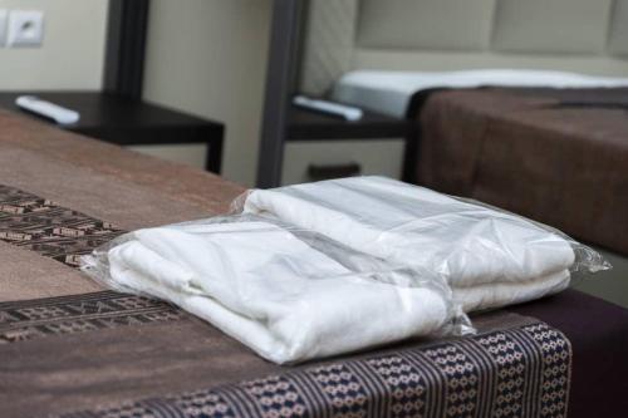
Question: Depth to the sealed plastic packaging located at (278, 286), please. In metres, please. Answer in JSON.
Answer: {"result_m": 1.73}

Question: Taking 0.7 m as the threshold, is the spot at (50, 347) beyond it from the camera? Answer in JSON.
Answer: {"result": true}

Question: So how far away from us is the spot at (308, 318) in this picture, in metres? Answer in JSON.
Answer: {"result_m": 1.65}

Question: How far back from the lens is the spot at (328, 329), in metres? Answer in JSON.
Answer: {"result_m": 1.67}

